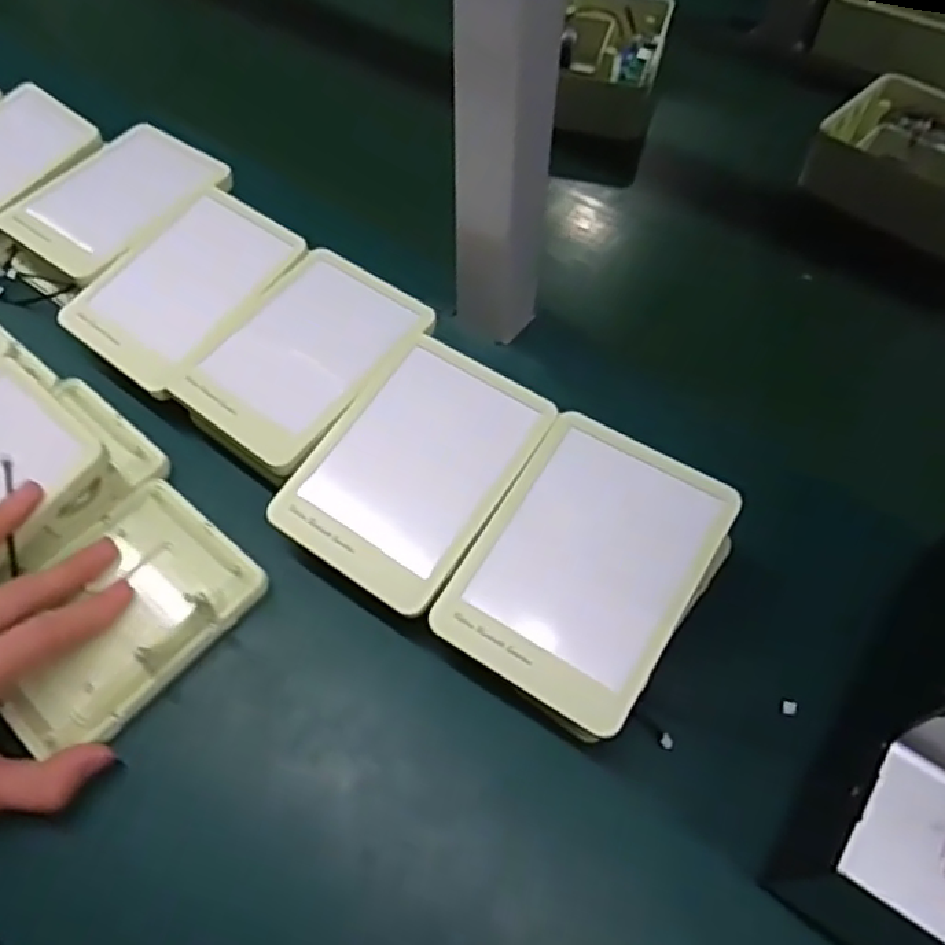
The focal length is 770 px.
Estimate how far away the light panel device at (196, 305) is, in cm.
48.9
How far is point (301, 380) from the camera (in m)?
0.437
